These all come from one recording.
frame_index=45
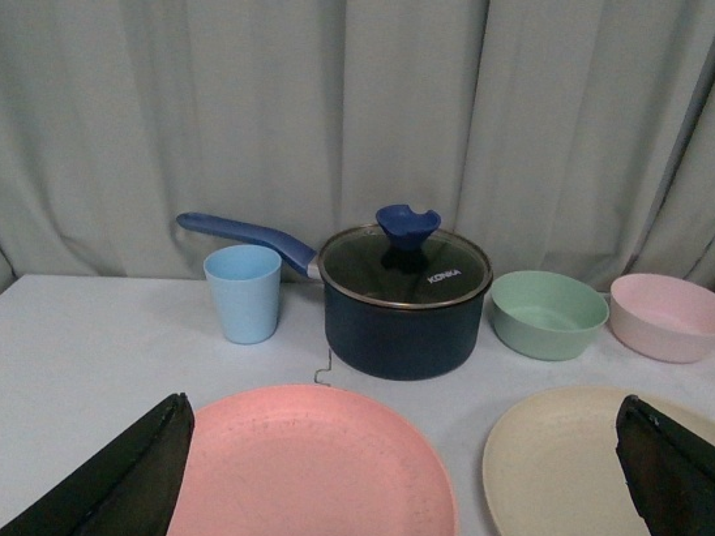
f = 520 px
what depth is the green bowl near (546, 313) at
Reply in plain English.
60 cm or so.
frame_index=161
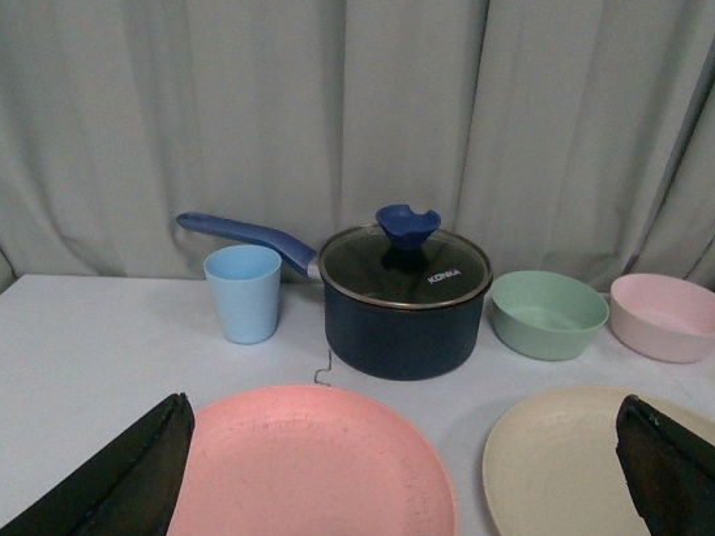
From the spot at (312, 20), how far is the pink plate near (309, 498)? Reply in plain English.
I'd say 41 cm.
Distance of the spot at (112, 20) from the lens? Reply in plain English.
Depth: 47 cm.
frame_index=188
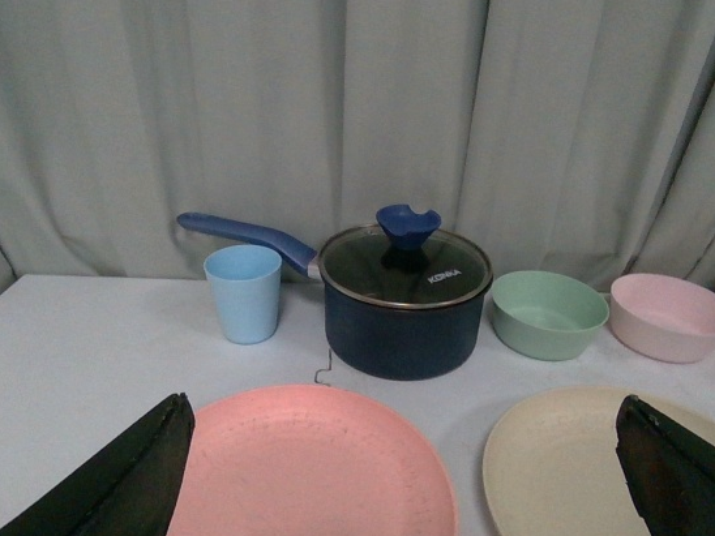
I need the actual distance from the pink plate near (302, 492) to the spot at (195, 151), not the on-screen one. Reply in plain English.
Looks like 36 cm.
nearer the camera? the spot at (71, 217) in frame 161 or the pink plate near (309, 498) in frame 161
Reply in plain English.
the pink plate near (309, 498) in frame 161
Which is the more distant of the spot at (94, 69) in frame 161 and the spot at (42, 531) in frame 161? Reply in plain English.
The spot at (94, 69) in frame 161 sits farther back.
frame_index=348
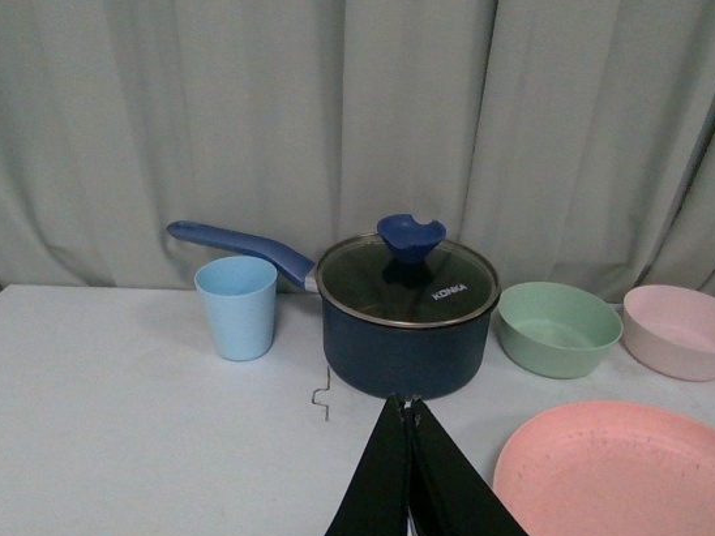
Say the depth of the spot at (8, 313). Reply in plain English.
Roughly 57 cm from the viewpoint.
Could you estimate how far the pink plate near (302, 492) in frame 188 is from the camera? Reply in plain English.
That's 38 cm.
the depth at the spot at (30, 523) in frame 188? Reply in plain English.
I'd estimate 6 cm.
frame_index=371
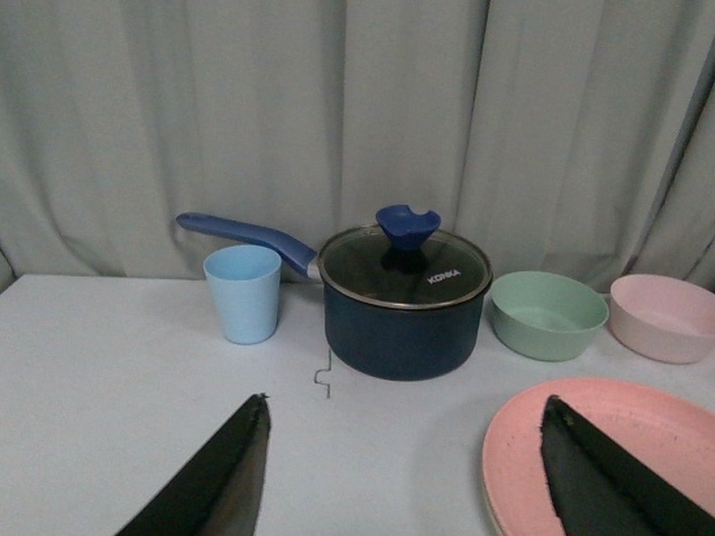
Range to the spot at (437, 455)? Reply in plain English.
Depth: 42 cm.
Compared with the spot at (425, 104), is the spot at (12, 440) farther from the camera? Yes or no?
No.
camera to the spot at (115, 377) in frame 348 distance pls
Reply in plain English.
I'd say 49 cm.
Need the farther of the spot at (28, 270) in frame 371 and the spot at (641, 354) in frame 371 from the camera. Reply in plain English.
Looks like the spot at (28, 270) in frame 371.
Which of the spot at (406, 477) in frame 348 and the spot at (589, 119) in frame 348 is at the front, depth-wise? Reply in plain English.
The spot at (406, 477) in frame 348 is closest.
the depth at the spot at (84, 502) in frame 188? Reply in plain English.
About 7 cm.
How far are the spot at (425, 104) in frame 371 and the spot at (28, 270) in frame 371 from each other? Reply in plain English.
About 53 cm apart.
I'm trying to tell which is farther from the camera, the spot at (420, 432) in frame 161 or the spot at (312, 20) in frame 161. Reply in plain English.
Probably the spot at (312, 20) in frame 161.
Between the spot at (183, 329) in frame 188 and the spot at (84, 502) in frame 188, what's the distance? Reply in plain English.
Best guess: 52 cm.
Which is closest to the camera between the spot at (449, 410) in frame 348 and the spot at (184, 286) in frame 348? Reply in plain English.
The spot at (449, 410) in frame 348, I think.
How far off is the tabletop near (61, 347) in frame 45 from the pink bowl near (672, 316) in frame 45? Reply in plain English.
About 68 cm apart.
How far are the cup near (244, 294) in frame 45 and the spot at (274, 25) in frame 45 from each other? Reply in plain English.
Around 25 cm, point to point.
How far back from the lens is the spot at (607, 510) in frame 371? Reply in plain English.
Close to 8 cm.
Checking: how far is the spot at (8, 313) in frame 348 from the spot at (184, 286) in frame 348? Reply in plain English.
About 19 cm apart.
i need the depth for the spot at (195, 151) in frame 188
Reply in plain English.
Approximately 55 cm.
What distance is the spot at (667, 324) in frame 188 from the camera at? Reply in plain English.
60 cm from the camera.
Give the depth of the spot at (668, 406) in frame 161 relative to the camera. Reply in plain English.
That's 45 cm.
